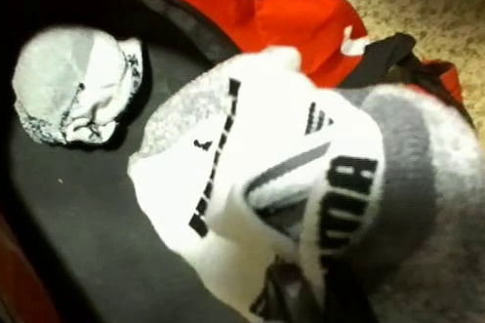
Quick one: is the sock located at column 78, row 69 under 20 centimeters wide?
yes
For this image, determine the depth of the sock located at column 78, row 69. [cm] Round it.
49
